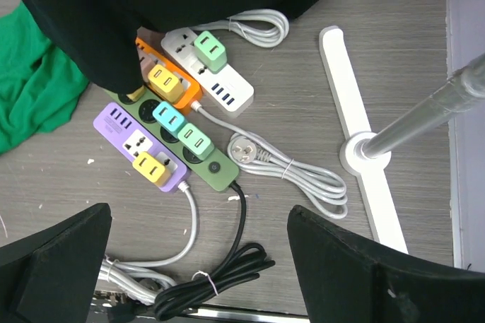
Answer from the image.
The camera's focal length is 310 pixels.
Tell me: right or left, which direction moves the gripper away from the plug located at 209,49? Answer: left
Along the horizontal axis, is the white power strip located at 228,88 right of the end effector? Answer: yes
